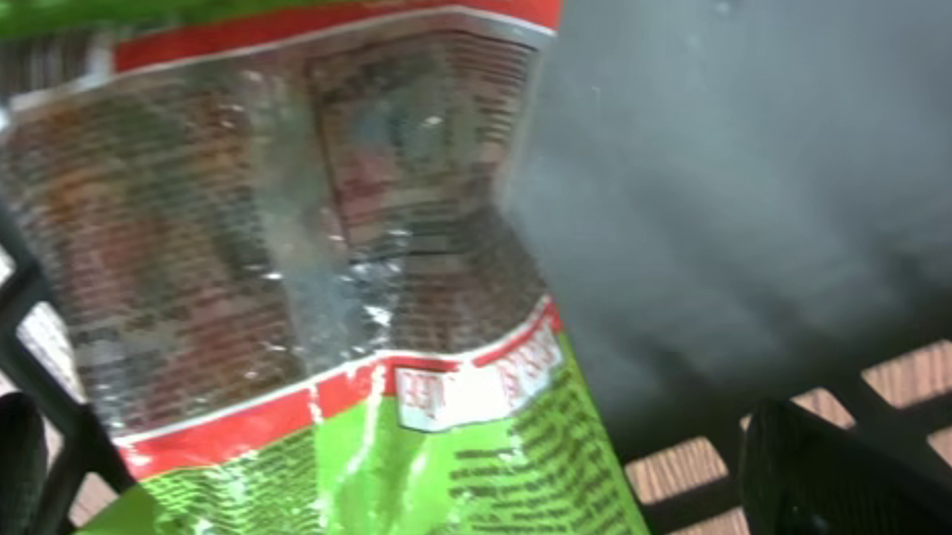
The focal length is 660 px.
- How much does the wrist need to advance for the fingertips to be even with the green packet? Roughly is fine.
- 6cm
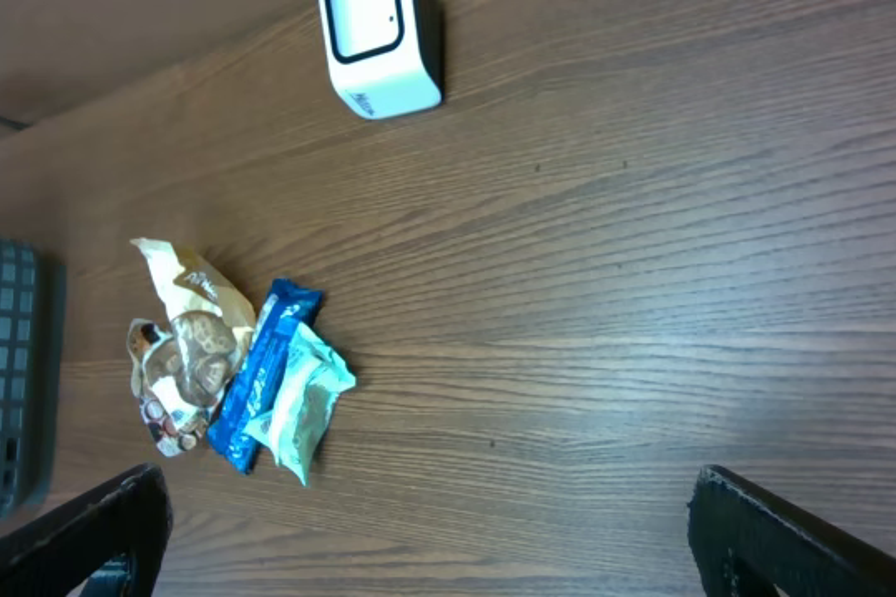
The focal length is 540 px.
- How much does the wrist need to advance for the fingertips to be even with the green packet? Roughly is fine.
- 29cm
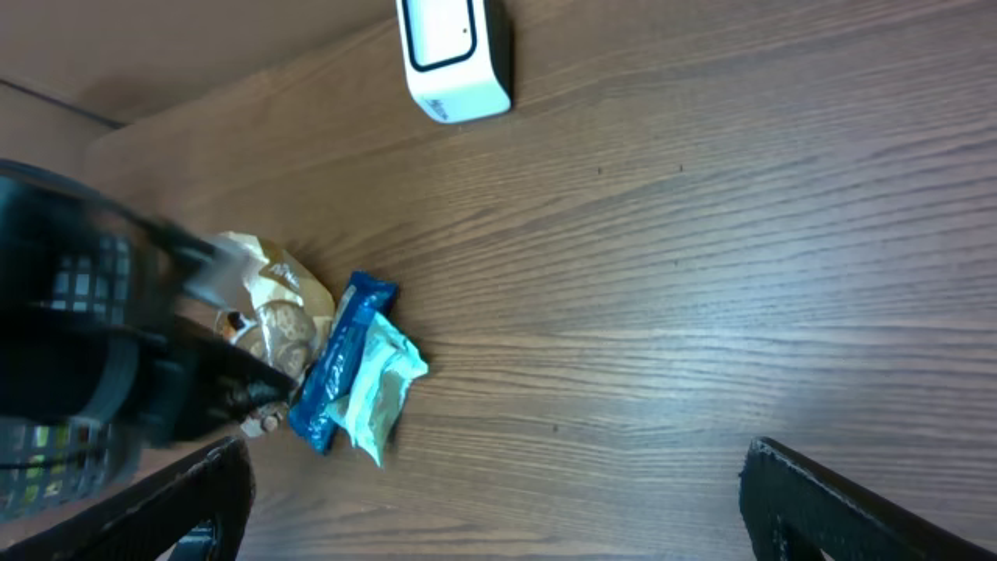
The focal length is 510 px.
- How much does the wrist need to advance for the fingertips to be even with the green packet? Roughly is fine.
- 29cm
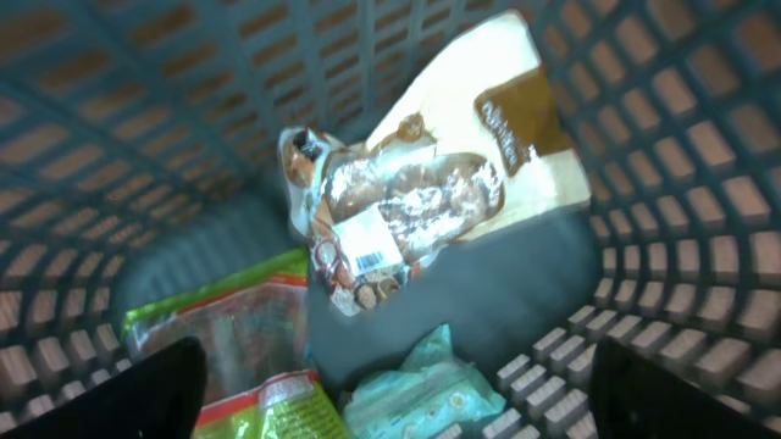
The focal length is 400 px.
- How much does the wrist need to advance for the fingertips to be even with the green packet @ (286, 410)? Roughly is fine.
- 10cm
